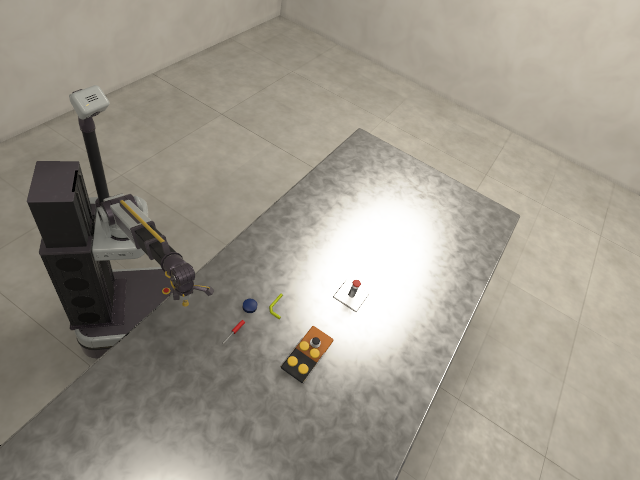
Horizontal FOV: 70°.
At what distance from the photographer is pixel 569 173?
15.990 feet

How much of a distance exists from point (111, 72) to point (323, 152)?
2.061 meters

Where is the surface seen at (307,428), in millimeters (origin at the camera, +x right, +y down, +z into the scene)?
(-50, 752, 1811)

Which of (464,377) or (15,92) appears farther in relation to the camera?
(15,92)

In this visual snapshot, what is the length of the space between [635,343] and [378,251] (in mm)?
2488

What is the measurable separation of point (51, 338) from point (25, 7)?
233.7 centimetres

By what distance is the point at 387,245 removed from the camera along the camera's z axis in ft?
8.304

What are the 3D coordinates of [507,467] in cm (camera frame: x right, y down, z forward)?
(112.3, 136.2, 271.8)

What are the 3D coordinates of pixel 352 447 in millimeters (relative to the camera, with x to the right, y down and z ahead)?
(129, 822, 1798)

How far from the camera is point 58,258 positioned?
2.042m

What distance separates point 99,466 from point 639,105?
204.75 inches

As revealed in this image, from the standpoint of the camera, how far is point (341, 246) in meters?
2.461

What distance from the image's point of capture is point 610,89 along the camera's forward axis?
443.3 centimetres

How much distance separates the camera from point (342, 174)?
2.844 m

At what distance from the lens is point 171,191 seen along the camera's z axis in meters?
3.604

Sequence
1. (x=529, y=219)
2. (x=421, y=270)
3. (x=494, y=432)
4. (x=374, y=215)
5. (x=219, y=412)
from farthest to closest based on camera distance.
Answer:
(x=529, y=219), (x=494, y=432), (x=374, y=215), (x=421, y=270), (x=219, y=412)

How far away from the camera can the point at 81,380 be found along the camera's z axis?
1.762 m

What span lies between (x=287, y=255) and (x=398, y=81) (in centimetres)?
381.9

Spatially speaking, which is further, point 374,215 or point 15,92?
point 15,92

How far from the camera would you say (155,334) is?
193.9cm

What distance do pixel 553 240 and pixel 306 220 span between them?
106.83 inches

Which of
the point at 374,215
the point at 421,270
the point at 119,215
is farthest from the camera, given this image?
the point at 374,215

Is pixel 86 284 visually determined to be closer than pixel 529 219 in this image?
Yes
